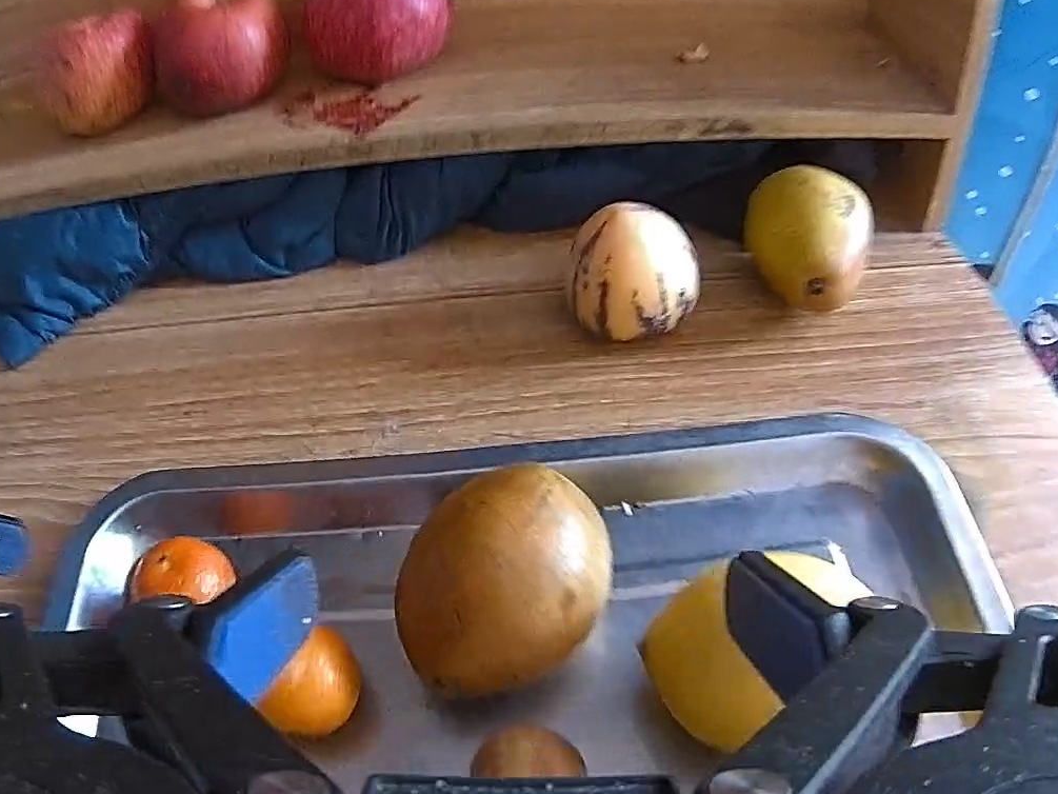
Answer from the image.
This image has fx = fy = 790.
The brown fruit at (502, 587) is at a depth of 19.2 centimeters.
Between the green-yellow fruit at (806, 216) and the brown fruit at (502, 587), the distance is 19.6 centimeters.
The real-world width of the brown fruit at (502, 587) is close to 6.6 centimeters.
